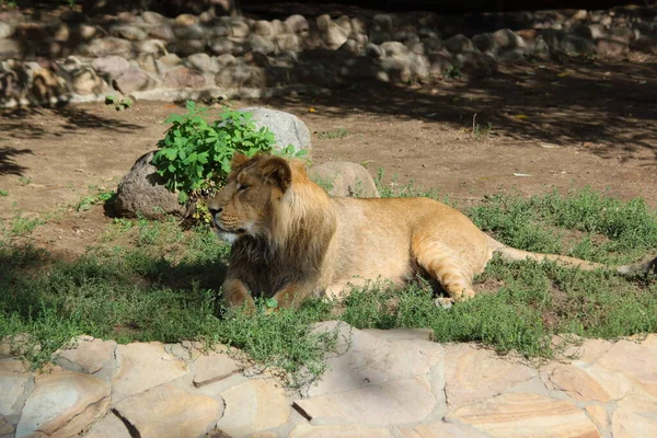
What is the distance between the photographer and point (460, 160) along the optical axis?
21109mm

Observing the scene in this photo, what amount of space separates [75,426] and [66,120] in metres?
15.4

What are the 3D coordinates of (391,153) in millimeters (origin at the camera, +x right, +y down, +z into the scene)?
(776, -803, 21703)

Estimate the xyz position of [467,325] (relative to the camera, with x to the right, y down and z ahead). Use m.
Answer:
(0.82, 0.63, 10.45)

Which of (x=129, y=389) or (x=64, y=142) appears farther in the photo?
(x=64, y=142)

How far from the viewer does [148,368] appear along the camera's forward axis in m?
9.25

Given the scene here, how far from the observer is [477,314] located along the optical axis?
35.7ft

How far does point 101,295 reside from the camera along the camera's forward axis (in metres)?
12.2

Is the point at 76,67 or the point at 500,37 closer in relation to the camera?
the point at 76,67

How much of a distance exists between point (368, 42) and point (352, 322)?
65.9ft

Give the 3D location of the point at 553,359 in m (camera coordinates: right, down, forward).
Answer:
(1.27, 0.79, 9.94)

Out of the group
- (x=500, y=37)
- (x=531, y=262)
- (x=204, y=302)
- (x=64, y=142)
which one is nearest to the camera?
(x=204, y=302)

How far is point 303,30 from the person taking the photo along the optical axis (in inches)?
1197

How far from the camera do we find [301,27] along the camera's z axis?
30.4 m

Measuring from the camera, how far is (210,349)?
9.69m

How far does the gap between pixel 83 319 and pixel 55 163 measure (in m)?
9.25

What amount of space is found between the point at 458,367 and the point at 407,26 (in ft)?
74.6

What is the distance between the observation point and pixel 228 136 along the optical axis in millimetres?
15531

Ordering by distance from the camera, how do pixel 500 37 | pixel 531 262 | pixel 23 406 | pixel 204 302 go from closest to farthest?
pixel 23 406 < pixel 204 302 < pixel 531 262 < pixel 500 37

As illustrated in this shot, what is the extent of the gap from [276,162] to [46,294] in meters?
2.39

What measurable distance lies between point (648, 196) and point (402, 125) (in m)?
6.91

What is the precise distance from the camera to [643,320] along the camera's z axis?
11.0m

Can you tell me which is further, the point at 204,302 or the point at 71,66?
the point at 71,66
